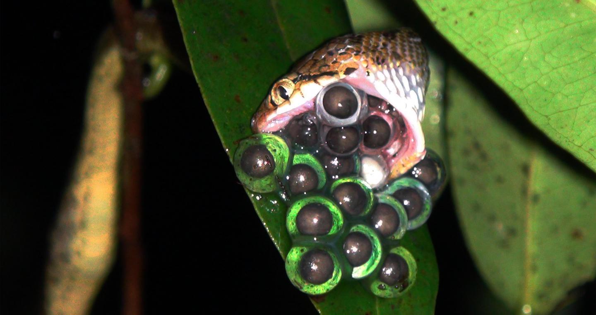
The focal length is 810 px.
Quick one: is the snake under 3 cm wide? yes
